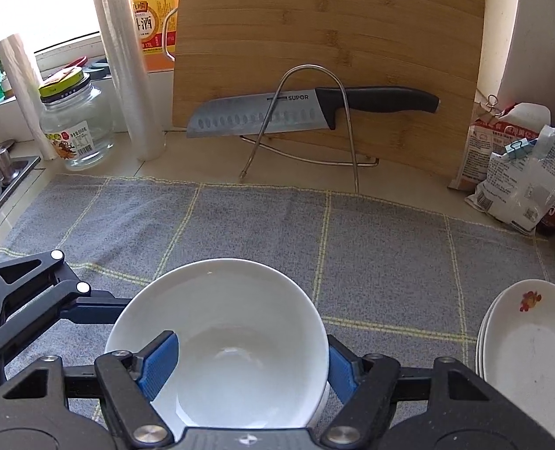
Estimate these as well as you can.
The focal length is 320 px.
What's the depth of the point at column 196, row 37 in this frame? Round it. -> Maybe 34 centimetres.
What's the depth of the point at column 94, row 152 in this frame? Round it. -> Maybe 44 centimetres.
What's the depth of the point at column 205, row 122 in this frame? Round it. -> Maybe 38 centimetres.
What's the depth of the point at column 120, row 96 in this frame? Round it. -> Maybe 38 centimetres.
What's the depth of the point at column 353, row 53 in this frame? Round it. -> Maybe 31 centimetres.
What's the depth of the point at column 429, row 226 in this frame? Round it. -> Maybe 35 centimetres.
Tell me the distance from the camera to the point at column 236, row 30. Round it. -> It's roughly 33 centimetres from the lens.
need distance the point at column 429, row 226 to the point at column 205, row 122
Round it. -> Just about 29 centimetres.
